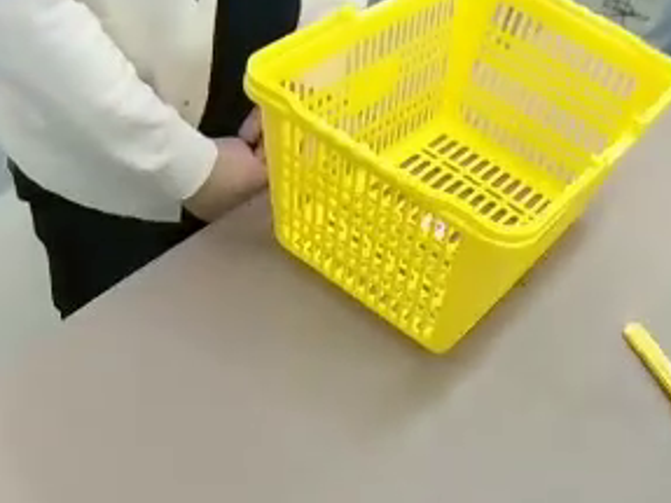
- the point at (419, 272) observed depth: 64.0 centimeters
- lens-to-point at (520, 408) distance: 68.5 centimeters
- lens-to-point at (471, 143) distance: 90.8 centimeters
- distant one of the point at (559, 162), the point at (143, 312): the point at (559, 162)
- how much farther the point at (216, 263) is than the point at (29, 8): 13.7 centimeters
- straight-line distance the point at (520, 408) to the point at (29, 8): 51.0 centimeters
